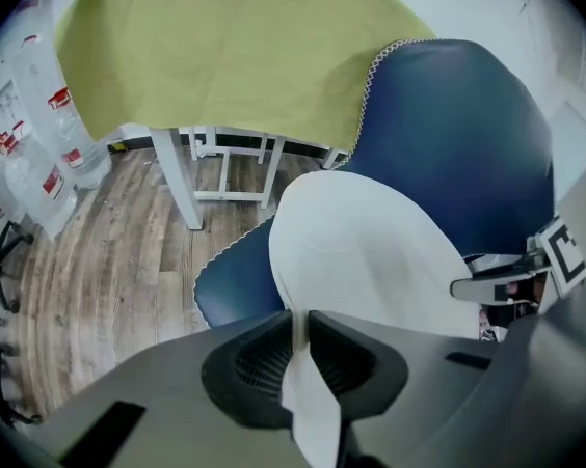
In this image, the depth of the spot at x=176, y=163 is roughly 32.9 cm.
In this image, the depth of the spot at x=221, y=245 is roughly 64.9 cm.
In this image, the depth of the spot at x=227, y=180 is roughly 80.9 cm.
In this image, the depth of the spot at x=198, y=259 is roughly 60.1 cm.
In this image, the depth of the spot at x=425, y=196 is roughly 25.7 cm.
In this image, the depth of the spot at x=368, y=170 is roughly 30.9 cm.
